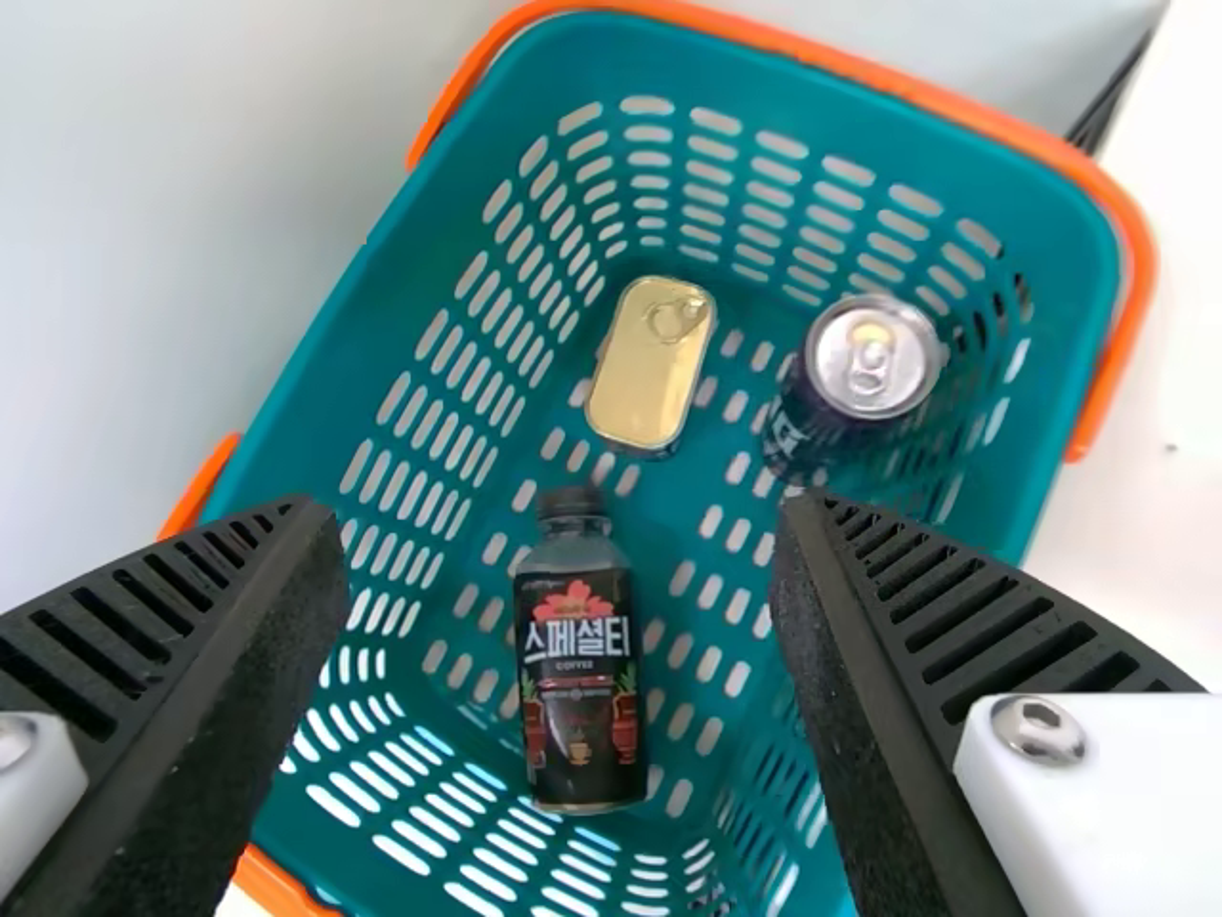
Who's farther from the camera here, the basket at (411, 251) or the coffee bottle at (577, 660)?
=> the coffee bottle
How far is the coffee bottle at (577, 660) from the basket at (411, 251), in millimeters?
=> 207 millimeters
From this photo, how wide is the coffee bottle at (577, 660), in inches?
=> 2.3 inches
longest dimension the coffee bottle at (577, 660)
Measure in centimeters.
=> 15.8 centimeters
